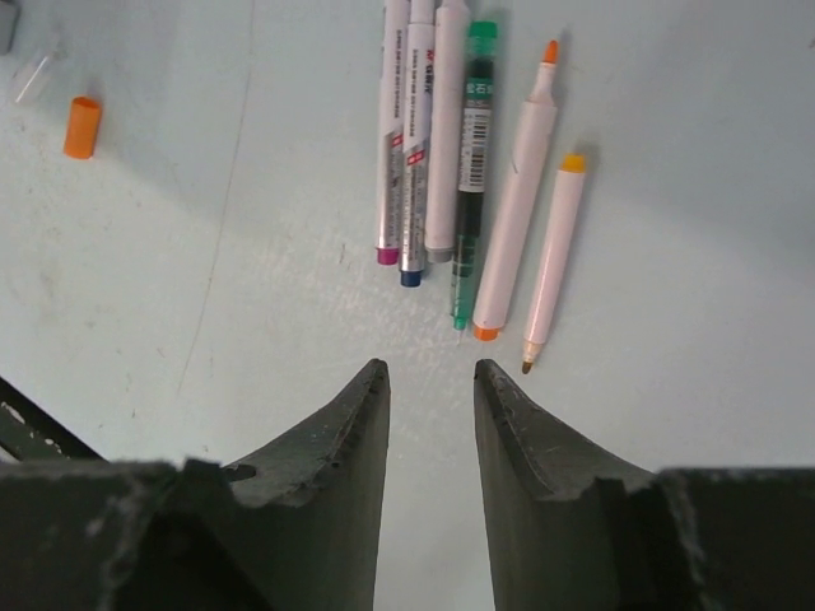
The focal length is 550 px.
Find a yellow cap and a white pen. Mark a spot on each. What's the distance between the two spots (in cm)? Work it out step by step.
Yellow cap: at (572, 164), depth: about 19.2 cm
White pen: at (524, 168), depth: about 19.6 cm
Offset in the image plane: about 1.6 cm
Depth offset = 19.6 - 19.2 = 0.4 cm
Distance = sqrt(offset in the image plane^2 + depth offset^2) = sqrt(1.6^2 + 0.4^2) = 1.6 cm
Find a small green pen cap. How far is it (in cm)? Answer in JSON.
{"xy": [481, 28], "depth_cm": 18.9}
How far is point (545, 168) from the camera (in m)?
0.202
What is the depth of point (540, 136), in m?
0.193
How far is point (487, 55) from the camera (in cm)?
19.2
